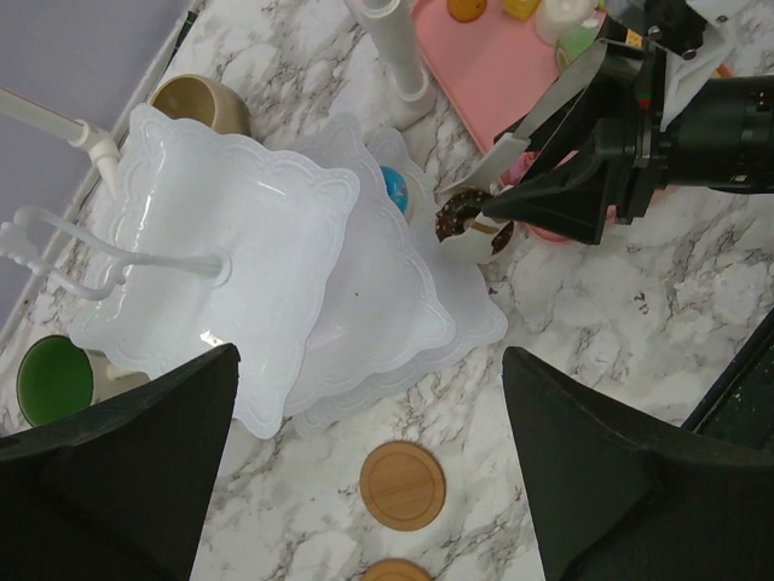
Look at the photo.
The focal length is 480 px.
From which side should air be blown at the white three-tier stand at (x=230, y=219) to move it toward the photo's middle, right or left? Answer: Left
Is the part of the white three-tier stand at (x=230, y=219) lost if only the left half of the frame is kept? Answer: No
